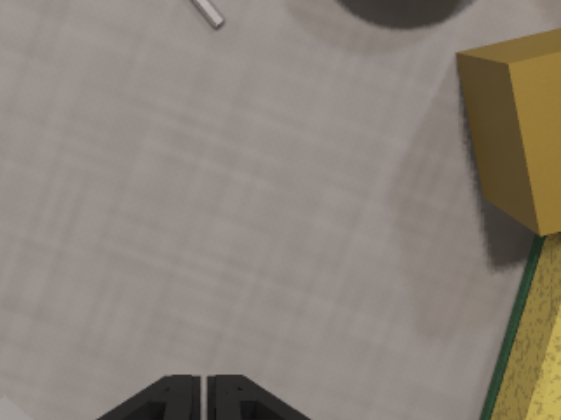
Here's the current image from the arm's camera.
(1) Estimate how far from the lens pixel (196,164) is. Reply in plain English.
Solution: I'd say 0.254m.
(2) I'd like the distance from the camera to pixel (86,248). Reply in plain English.
Solution: Depth: 0.256m.
(3) Not the pixel distance, the real one: how far is pixel (283,6) from pixel (86,248)? Reply in plain English.
Solution: Straight line: 0.086m.
(4) i need the depth for pixel (493,316)
Reply in plain English.
Solution: 0.272m, roughly.
(5) If I'm looking through this camera, how far away is pixel (509,300)? Reply in plain English.
Solution: Approximately 0.272m.
(6) If I'm looking through this camera, how far away is pixel (65,192)? Reply in plain English.
Solution: I'd say 0.252m.
(7) For this image, determine the depth of pixel (283,6). Reply in plain English.
Solution: Estimated at 0.246m.
